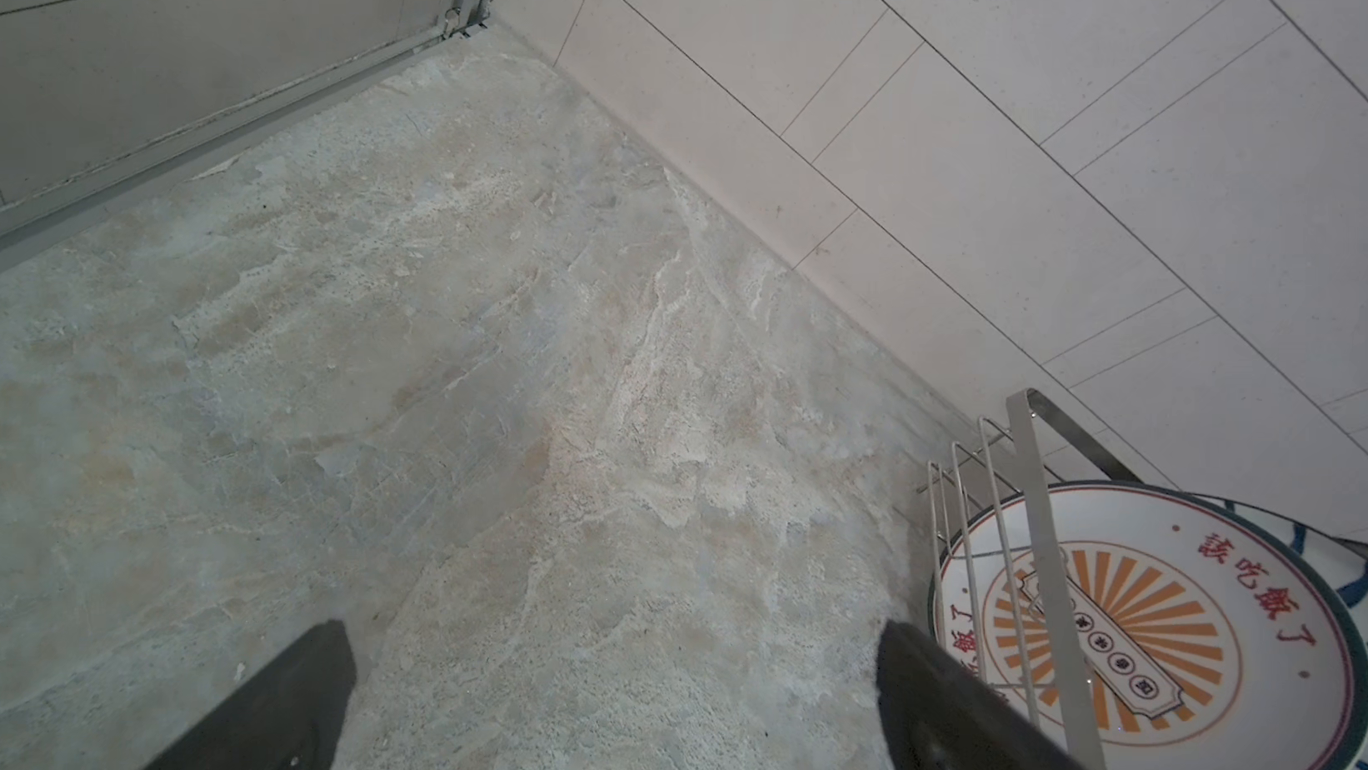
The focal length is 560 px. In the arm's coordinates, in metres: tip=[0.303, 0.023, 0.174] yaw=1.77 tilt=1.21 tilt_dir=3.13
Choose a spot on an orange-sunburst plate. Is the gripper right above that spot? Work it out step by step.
Orange-sunburst plate: pixel (1190, 579)
Going straight down, the gripper lands at: (381, 754)
Error right in the image ≈ 0.393 m
Error up in the image ≈ 0.075 m
Image right, in the arm's axes = (cos(yaw), sin(yaw)) = (cos(1.77), sin(1.77)) = (-0.198, 0.980)
Image up, in the arm's axes = (-sin(yaw), cos(yaw)) = (-0.980, -0.198)
Move = error right × image right + error up × image up = 0.393 × (-0.198, 0.980) + 0.075 × (-0.980, -0.198) = (-0.151, 0.370) m
New position = tip + move = (0.303, 0.023) + (-0.151, 0.370) = (0.152, 0.393) m
Length of the move = √((-0.151)² + 0.370²) = 0.400 m
Lined up (within 0.02 m)? 0.400 ≥ 0.02, so no
